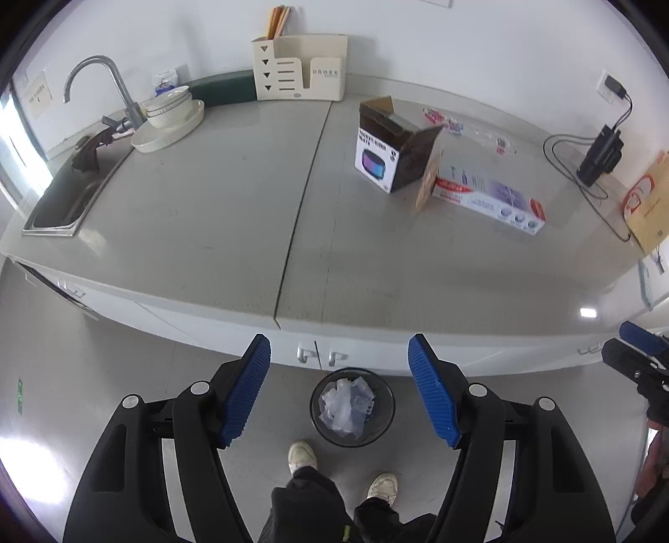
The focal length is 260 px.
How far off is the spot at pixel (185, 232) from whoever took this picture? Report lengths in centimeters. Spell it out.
Thirty-one centimetres
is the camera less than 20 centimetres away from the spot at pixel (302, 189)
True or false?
False
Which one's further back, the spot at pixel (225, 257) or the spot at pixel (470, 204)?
The spot at pixel (470, 204)
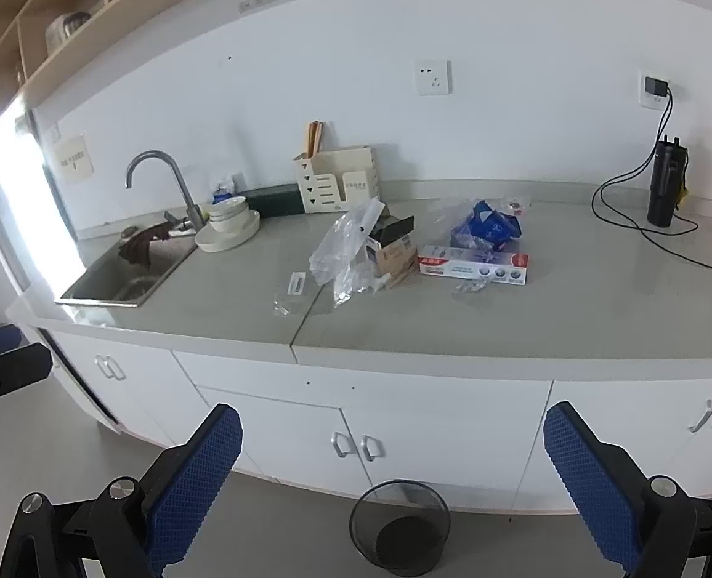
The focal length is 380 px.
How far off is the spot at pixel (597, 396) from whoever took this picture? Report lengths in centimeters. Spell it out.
Fifty-two centimetres
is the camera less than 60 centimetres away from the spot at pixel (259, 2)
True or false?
False
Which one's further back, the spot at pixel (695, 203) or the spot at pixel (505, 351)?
The spot at pixel (695, 203)
